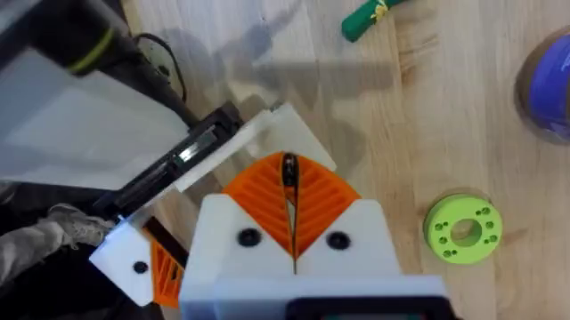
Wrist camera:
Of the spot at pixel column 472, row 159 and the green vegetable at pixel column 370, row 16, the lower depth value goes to the green vegetable at pixel column 370, row 16.
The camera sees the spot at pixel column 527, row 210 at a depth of 40.6 cm.
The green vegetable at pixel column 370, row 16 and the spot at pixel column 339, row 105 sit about 9.8 cm from each other.
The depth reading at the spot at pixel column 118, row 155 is 16.4 cm.
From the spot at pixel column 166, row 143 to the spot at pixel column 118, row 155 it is 2.6 cm.
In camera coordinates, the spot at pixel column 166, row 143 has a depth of 18.1 cm.
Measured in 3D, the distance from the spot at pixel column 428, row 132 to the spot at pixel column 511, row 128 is 9.6 cm.
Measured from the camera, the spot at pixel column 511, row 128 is 38.1 cm away.
